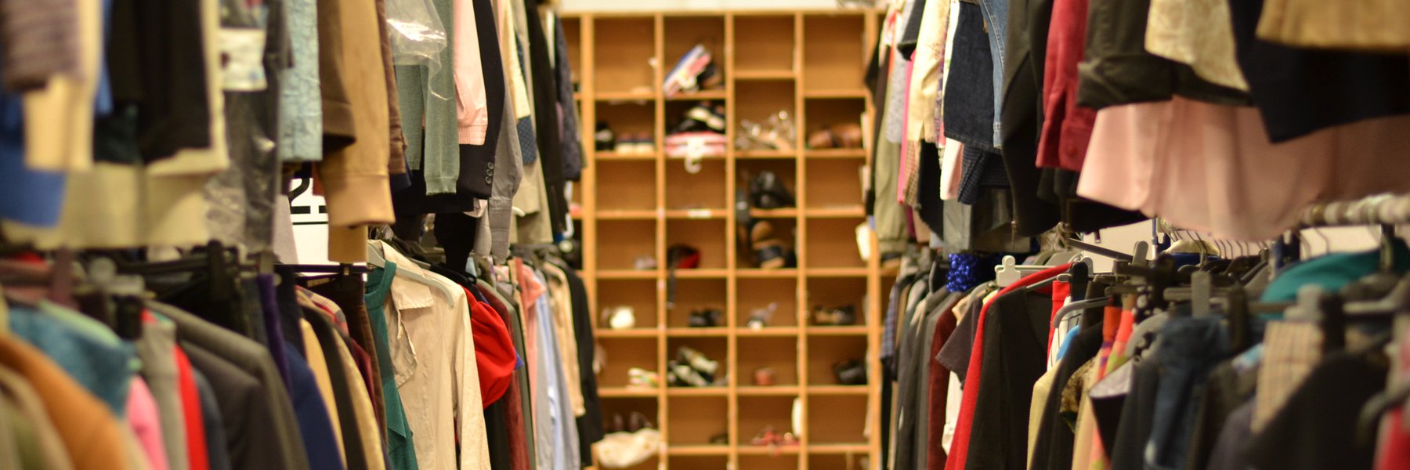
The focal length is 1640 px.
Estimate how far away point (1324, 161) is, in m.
3.547
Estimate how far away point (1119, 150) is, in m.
3.644
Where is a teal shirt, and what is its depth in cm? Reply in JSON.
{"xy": [81, 350], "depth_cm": 308.1}
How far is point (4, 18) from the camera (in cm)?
288.8
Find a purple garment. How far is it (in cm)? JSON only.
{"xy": [274, 327], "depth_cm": 374.1}
